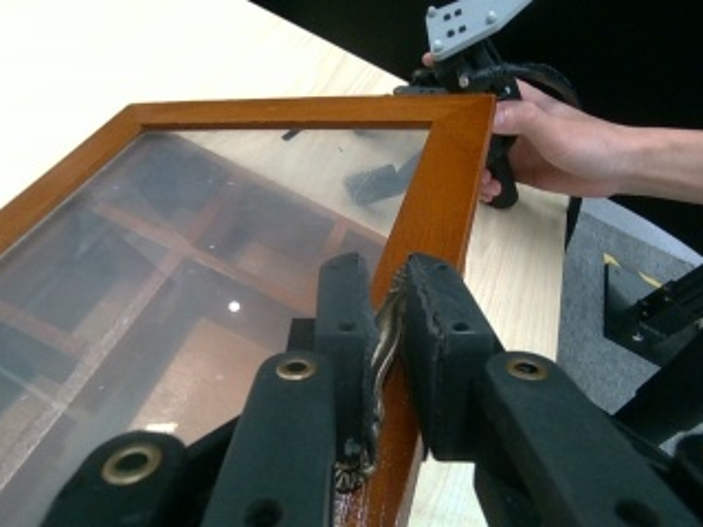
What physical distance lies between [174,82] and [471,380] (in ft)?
1.24

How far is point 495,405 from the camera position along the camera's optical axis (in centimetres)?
6.8

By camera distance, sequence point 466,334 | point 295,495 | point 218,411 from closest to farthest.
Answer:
point 295,495 → point 466,334 → point 218,411

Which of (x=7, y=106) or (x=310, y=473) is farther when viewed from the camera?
(x=7, y=106)

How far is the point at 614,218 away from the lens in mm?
1879

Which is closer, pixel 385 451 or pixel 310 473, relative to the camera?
pixel 310 473

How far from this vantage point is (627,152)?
337 millimetres

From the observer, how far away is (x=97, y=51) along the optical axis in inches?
14.52

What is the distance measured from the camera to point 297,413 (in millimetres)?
62

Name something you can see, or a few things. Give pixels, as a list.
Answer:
- glass (146, 273)

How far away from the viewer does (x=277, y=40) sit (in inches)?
18.29

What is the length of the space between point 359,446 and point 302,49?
0.46 metres

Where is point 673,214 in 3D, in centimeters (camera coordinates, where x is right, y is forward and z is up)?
(107.5, 161.3, 16.5)

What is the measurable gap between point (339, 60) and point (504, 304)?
29.5cm

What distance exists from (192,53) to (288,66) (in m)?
0.09

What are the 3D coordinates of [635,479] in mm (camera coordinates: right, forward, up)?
(31, 53, -24)

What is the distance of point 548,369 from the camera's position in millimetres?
73

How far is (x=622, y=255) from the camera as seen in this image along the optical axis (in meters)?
1.76
